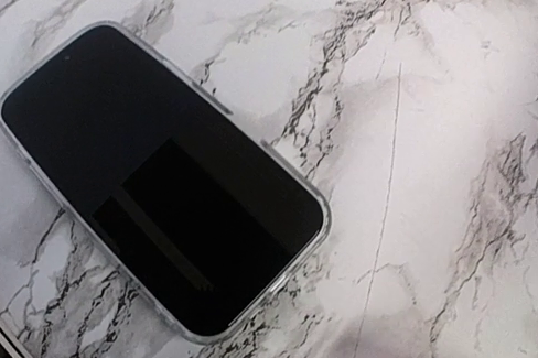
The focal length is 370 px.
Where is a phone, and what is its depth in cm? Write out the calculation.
Location: (208, 220)
Edge pixels: (93, 235), (226, 111)
Size in pixels = sqrt((226 - 93)**2 + (235 - 111)**2) = 182 px
True size ~ 7.2 cm
Depth = focal length * true size / size in pixels = 370 * 7.2 / 182 = 14.6 cm
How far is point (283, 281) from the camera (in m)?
0.13
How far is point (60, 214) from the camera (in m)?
0.15
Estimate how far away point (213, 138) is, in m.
0.14
